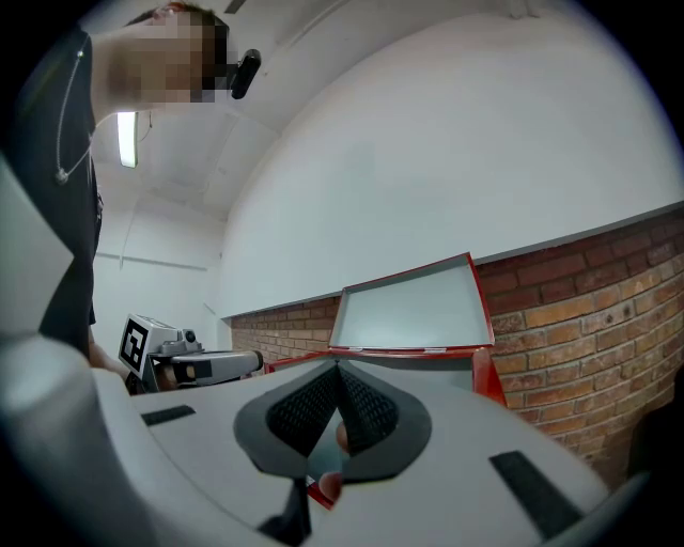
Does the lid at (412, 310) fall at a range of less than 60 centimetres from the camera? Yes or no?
Yes

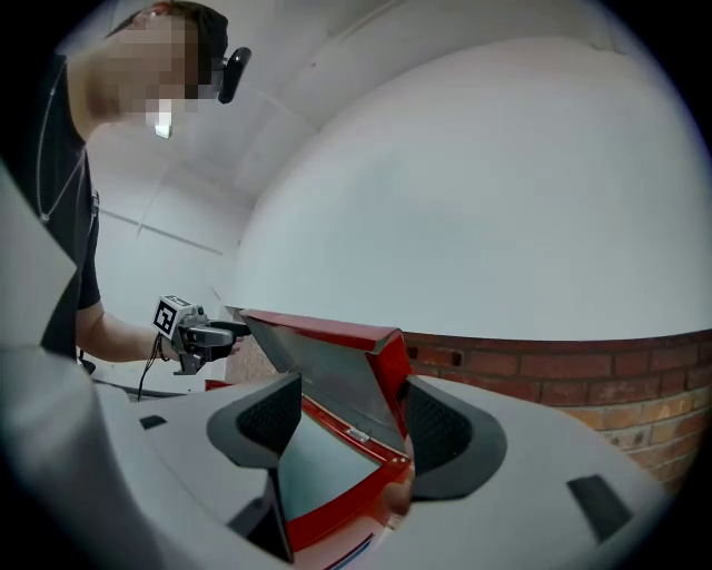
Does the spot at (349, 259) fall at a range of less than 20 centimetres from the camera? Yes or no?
No

